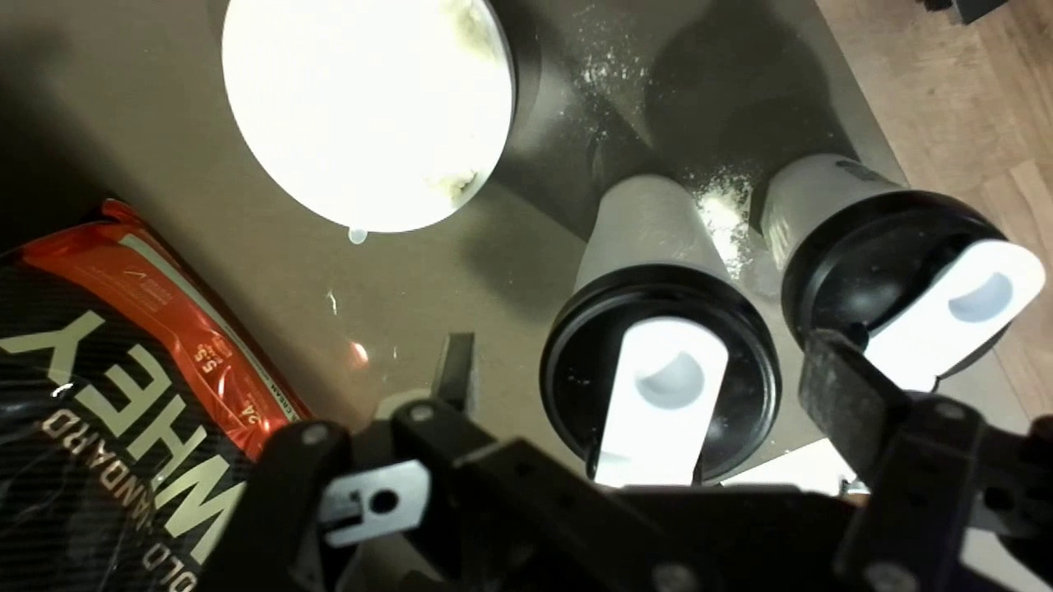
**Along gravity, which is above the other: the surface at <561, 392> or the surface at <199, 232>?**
The surface at <561, 392>

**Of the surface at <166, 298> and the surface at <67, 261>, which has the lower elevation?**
The surface at <166, 298>

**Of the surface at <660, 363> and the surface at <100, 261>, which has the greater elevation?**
The surface at <660, 363>

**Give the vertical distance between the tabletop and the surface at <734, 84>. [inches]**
Approx. 0.0 inches

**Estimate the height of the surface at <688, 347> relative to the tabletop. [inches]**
Approx. 8.8 inches

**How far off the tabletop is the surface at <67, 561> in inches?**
Approx. 7.9 inches

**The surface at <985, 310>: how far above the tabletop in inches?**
Approx. 6.6 inches

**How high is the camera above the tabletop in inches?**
Approx. 15.7 inches

